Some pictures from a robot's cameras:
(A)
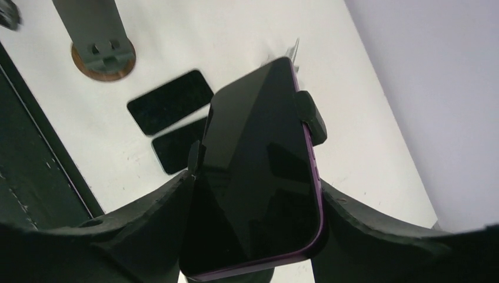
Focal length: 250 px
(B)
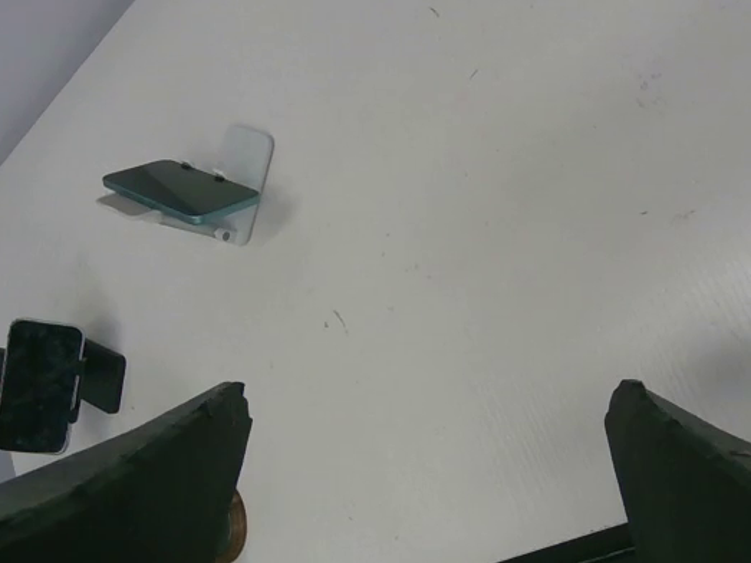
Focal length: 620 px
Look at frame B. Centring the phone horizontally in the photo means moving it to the right.
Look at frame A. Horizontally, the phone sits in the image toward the left.
